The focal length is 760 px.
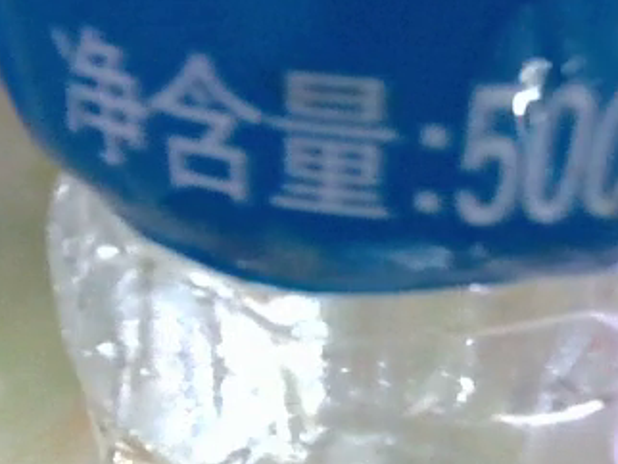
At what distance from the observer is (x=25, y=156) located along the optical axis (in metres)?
0.213

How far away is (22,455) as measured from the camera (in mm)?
196

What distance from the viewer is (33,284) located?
0.207 metres

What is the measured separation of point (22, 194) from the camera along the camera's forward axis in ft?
0.690
